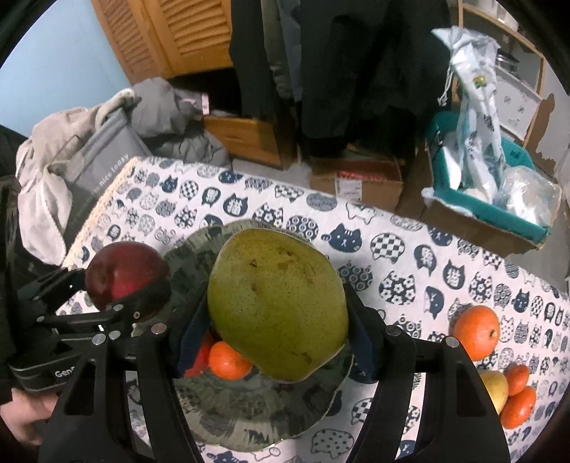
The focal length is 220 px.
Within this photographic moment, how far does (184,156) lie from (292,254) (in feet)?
2.472

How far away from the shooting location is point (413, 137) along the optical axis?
41.9 centimetres

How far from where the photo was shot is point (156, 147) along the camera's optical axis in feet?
2.118

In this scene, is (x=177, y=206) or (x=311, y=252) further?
(x=177, y=206)

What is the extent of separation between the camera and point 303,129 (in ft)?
1.417

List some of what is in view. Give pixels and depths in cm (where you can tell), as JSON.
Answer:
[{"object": "large green pear", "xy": [278, 303], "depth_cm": 8.0}, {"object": "plate", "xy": [264, 413], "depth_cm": 17.0}, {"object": "yellow fruit", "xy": [497, 390]}]

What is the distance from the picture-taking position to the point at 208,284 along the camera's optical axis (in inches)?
4.01

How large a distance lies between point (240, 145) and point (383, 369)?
840 millimetres

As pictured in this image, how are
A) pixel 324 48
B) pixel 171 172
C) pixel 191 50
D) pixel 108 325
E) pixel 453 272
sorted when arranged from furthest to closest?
pixel 191 50, pixel 171 172, pixel 324 48, pixel 453 272, pixel 108 325

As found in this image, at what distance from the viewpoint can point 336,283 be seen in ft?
0.303

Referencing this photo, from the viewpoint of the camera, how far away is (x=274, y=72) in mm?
386

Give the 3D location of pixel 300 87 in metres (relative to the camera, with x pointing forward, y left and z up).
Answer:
(0.374, -0.051, 0.289)

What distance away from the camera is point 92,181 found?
0.363 m

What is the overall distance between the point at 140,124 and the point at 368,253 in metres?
0.715

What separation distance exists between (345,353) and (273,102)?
50.6 cm

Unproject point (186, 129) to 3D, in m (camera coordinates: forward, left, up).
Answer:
(0.714, 0.333, 0.379)

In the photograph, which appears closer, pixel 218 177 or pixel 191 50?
pixel 218 177

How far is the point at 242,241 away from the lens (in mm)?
100
